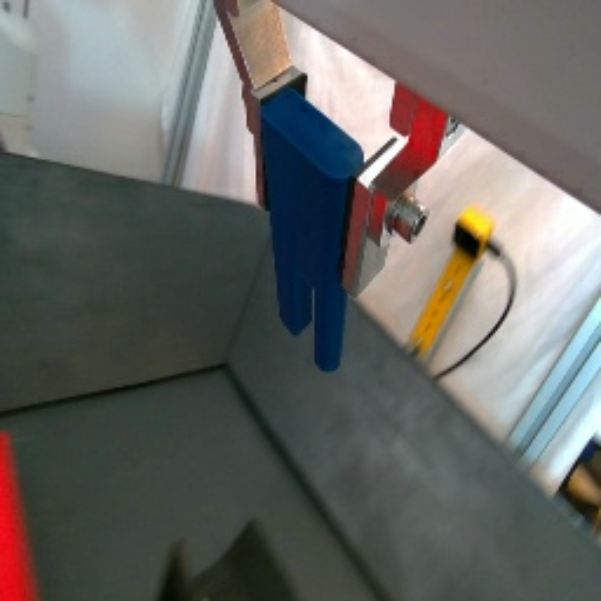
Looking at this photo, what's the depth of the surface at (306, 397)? ~53.5 cm
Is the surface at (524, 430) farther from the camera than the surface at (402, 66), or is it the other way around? The surface at (524, 430)
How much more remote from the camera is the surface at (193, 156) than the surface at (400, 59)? ~91.0 cm
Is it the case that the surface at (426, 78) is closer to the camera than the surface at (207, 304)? Yes
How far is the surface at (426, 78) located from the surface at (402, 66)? ~0.6 cm
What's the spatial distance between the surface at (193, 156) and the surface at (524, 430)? ~87.5 cm
